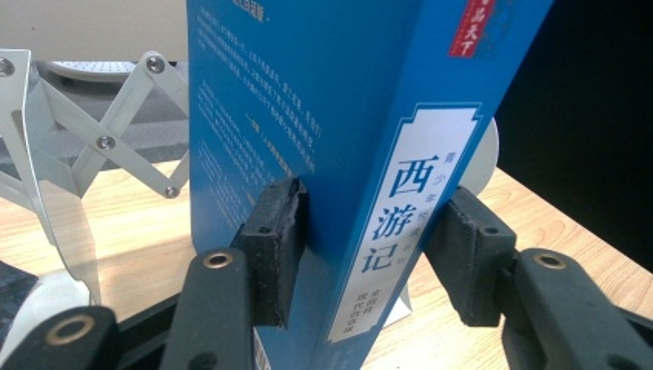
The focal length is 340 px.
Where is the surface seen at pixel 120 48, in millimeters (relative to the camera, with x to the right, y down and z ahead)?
(-728, -481, 1169)

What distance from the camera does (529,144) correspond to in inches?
34.96

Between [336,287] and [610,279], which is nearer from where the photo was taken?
[336,287]

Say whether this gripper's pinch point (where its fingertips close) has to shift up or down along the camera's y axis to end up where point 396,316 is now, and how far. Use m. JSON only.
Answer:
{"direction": "down", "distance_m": 0.095}

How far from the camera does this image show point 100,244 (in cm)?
26.2

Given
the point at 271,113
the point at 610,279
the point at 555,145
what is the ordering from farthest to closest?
the point at 555,145, the point at 610,279, the point at 271,113

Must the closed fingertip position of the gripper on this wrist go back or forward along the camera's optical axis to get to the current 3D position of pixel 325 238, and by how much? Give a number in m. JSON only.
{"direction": "back", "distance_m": 0.035}

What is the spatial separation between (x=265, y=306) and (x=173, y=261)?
221 millimetres

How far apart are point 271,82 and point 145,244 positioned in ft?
0.769

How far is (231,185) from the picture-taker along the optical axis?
0.162 metres

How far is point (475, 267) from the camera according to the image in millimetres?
71

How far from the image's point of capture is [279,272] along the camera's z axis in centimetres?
7.1

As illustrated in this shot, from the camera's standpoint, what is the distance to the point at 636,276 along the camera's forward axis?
13.90 inches

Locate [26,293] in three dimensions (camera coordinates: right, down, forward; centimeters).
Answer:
(-19.7, 7.1, 21.8)

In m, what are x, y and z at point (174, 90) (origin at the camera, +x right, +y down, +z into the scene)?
(-0.096, -0.060, 0.210)

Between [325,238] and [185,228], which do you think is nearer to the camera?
[325,238]

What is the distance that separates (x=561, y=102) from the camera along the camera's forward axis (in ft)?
2.651

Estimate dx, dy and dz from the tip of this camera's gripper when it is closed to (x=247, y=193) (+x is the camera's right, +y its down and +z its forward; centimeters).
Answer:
(-4.3, -0.4, 2.5)

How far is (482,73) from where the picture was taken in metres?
0.058

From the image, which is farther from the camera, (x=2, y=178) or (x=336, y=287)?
(x=2, y=178)

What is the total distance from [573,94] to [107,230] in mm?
950

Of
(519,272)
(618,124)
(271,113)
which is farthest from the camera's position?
(618,124)

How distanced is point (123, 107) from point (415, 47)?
20.5 centimetres

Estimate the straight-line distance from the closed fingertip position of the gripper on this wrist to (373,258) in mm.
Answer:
38

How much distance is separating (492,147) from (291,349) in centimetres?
14.8

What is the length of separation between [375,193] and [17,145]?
0.714 feet

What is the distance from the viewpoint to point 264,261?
0.229 ft
